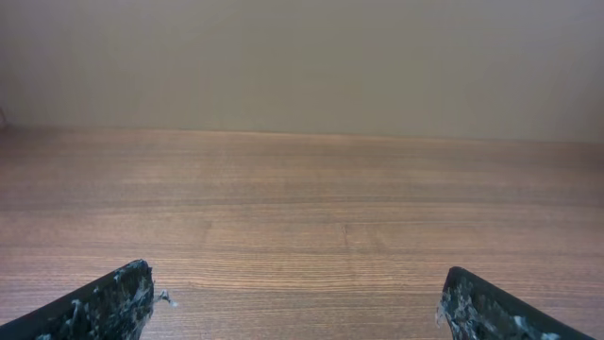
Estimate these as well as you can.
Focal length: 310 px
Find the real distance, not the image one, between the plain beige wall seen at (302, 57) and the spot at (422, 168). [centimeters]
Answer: 29.1cm
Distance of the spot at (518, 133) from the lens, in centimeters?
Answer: 64.2cm
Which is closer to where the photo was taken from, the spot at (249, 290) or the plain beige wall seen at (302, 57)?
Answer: The spot at (249, 290)
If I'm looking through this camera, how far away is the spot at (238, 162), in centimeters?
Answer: 51.0cm
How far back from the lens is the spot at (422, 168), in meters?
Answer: 0.524m
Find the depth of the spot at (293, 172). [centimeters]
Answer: 49.0cm
